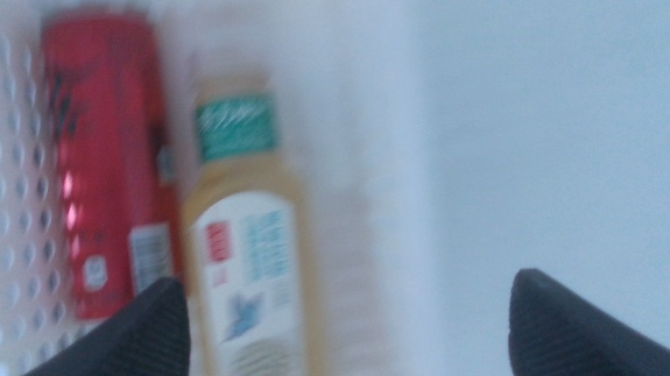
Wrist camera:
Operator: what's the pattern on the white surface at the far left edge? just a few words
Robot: rows of small holes
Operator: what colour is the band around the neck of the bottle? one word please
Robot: green
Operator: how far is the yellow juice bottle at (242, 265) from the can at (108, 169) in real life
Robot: Around 0.079 m
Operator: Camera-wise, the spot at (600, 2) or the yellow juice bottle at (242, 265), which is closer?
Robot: The yellow juice bottle at (242, 265)
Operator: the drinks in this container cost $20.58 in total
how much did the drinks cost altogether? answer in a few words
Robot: $20.58 in total
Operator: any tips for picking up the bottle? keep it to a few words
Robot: grip its sides gently, keep it upright
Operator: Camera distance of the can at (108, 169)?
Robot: Around 0.245 m
